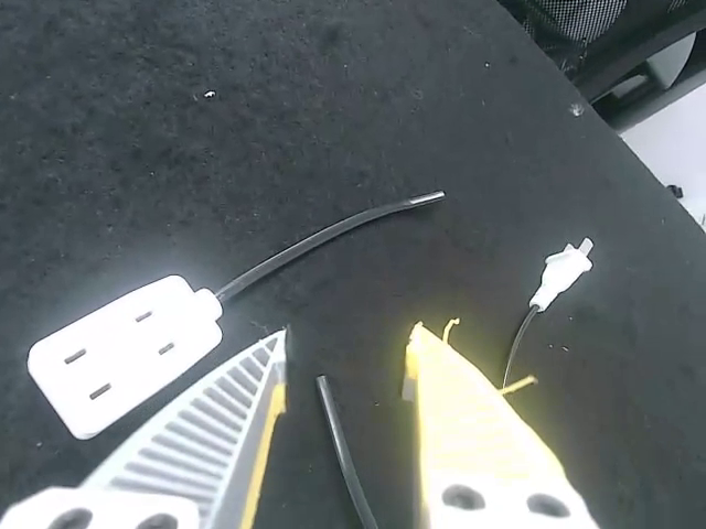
1. What depth would a depth sensor at the camera report for the small loose plug at [560, 273]?
Looks like 274 millimeters.
2. Depth-wise, the spot at pixel [642, 496] or the spot at pixel [44, 230]: which comes first?
The closer one is the spot at pixel [44, 230].
3. Which one's further back, the spot at pixel [225, 88] or the spot at pixel [435, 225]?
The spot at pixel [435, 225] is farther.
4. which of the spot at pixel [467, 327] and the spot at pixel [60, 366] does the camera see from farther away
It would be the spot at pixel [467, 327].
5. Kindly provide the distance between the small loose plug at [560, 273] and the spot at pixel [435, 225].
Around 83 millimeters, point to point.
